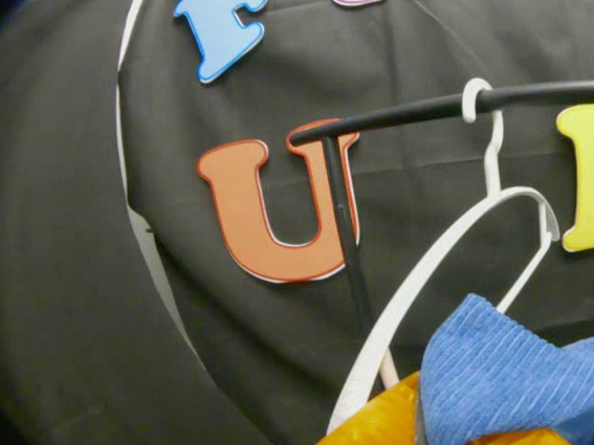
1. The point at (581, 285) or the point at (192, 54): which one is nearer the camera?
the point at (581, 285)
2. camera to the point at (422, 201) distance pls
around 472 millimetres
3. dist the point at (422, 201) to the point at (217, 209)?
around 338 millimetres
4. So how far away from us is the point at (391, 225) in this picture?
around 495 millimetres
